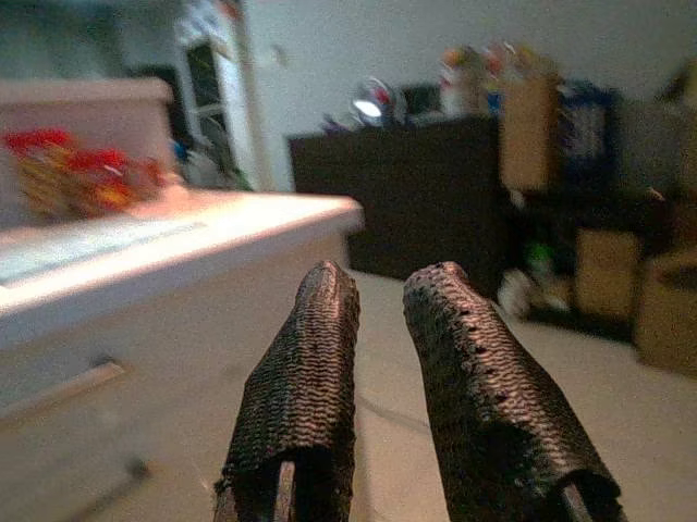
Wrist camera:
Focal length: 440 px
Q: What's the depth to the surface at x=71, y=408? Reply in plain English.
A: Depth: 40.5 cm.
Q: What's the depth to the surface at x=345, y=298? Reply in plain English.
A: Depth: 7.9 cm.
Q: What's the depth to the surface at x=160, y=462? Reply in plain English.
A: Depth: 47.5 cm.
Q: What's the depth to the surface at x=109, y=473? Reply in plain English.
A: Depth: 43.9 cm.
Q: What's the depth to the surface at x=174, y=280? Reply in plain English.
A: Depth: 46.0 cm.
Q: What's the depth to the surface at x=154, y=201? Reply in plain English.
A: Depth: 85.9 cm.
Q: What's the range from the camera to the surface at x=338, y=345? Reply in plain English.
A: 6.8 cm or so.
